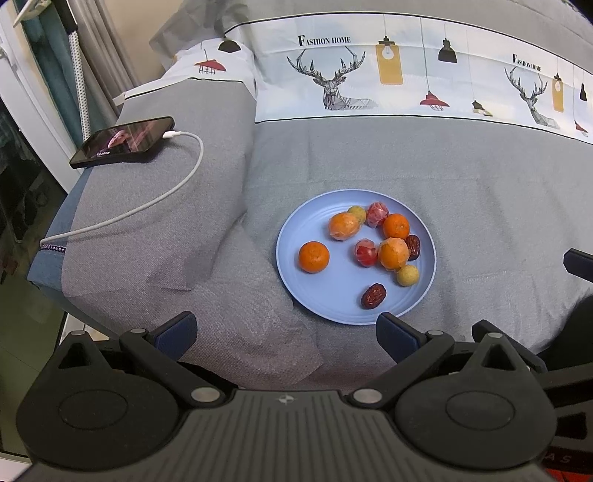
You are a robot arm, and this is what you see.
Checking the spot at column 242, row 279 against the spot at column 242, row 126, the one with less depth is the spot at column 242, row 279.
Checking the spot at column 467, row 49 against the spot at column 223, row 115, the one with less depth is the spot at column 223, row 115.
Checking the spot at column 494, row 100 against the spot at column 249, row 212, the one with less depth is the spot at column 249, row 212.
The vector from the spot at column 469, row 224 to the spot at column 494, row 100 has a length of 496 millimetres.
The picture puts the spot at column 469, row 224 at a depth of 345 millimetres.
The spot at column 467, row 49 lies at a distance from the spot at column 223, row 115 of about 651 millimetres.
